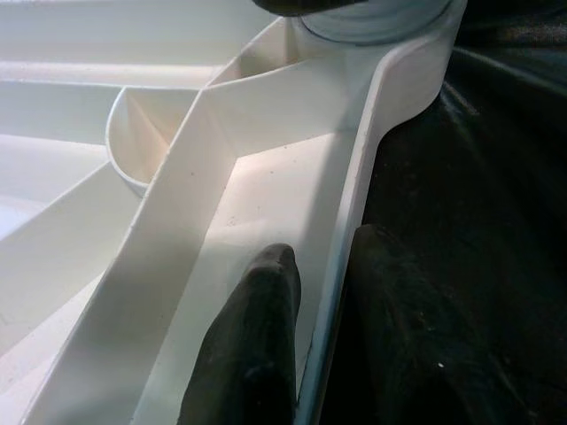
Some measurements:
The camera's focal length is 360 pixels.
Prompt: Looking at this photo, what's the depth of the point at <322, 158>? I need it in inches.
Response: It's 5.5 in away.

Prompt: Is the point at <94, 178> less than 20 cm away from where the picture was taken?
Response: yes

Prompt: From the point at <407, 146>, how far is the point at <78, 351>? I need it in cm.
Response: That's roughly 12.0 cm.

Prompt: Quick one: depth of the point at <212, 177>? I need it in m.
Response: Close to 0.143 m.

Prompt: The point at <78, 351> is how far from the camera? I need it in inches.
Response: Roughly 3.6 in.

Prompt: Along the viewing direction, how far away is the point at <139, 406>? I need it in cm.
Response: Its depth is about 10.9 cm.

